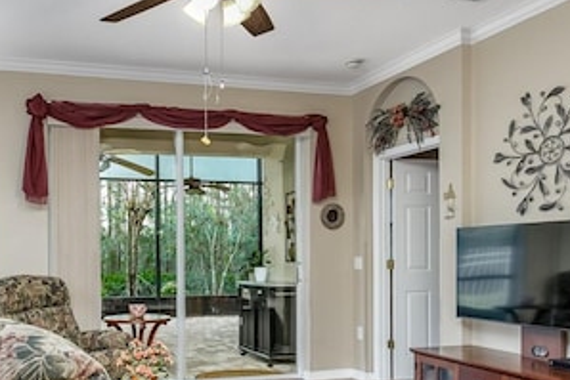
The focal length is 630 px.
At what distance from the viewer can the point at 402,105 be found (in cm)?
563

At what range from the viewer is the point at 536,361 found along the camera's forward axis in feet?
13.5

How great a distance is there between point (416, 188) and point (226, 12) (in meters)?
3.55

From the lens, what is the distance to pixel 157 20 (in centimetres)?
419

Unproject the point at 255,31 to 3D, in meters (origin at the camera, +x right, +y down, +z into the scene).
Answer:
(-0.18, -0.86, 3.53)

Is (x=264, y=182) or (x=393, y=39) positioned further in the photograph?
(x=264, y=182)

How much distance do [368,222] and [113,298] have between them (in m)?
2.47

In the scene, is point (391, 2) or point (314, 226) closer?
point (391, 2)

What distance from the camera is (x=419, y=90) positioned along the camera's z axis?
5569mm

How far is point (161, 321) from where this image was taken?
17.3 ft

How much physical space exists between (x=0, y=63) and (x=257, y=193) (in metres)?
2.83

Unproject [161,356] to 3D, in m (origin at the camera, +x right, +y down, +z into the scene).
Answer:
(-0.61, 0.82, 3.01)

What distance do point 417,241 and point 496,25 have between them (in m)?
2.12

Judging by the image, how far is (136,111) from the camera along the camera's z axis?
17.3ft

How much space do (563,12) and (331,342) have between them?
327 centimetres

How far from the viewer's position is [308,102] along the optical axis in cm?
613

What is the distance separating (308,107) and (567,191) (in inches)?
101

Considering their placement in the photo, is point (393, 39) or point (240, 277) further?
point (240, 277)

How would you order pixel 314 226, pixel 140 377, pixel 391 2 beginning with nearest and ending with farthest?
pixel 140 377
pixel 391 2
pixel 314 226

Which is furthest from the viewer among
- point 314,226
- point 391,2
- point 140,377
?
point 314,226

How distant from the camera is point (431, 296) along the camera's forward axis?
619 centimetres

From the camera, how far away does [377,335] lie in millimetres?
5946

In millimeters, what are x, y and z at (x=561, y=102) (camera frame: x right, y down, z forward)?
(1629, -518, 4263)
